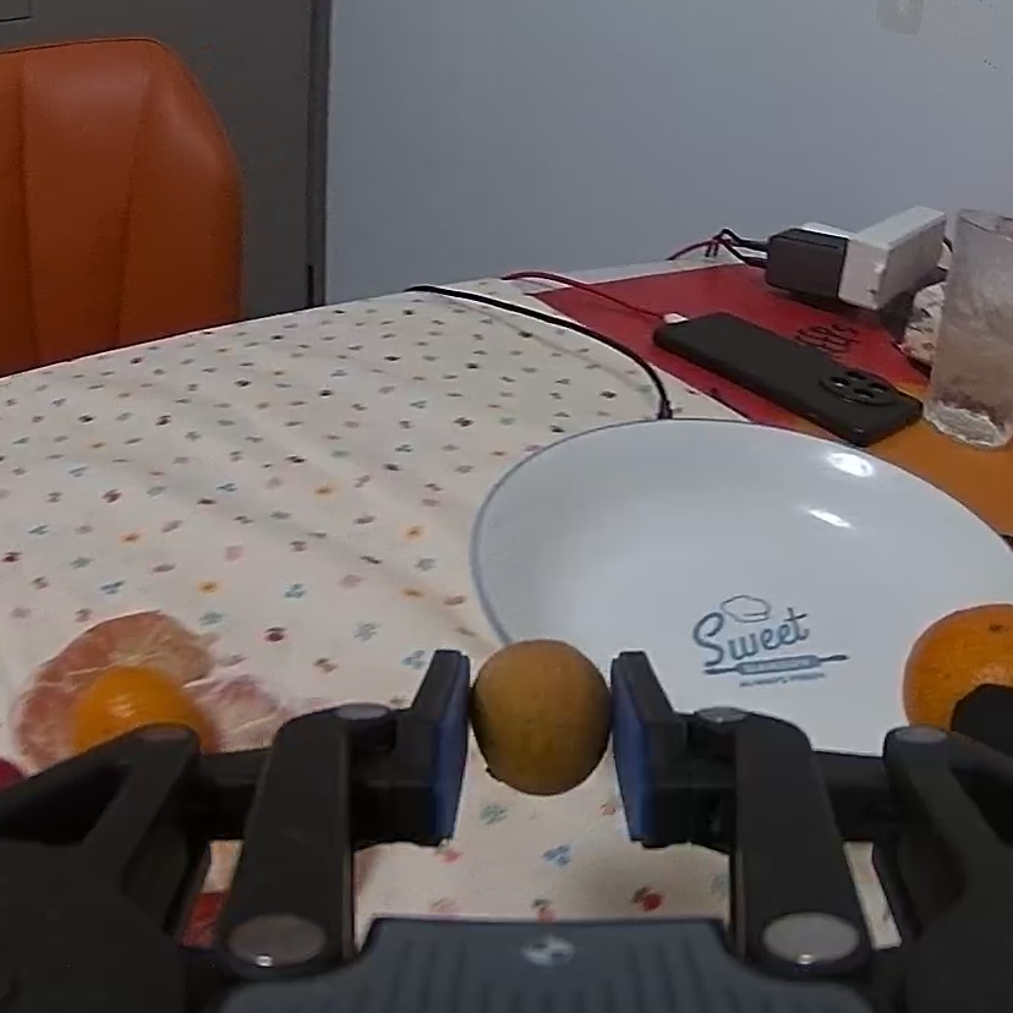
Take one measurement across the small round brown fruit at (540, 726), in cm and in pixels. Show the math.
Actual span ≈ 2.5 cm
Edges: (540, 640), (540, 794)
Apparent span = 794 - 640 = 154 px
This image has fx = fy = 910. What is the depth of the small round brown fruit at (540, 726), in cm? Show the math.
Depth = focal length * actual span / apparent span = 910 * 2.5 / 154 = 14.8 cm
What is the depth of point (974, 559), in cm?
32.2
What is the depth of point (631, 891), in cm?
22.5
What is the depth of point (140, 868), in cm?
7.0
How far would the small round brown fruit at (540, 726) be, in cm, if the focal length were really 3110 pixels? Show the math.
Depth = focal length * actual span / apparent span = 3110 * 2.5 / 154 = 50.5 cm
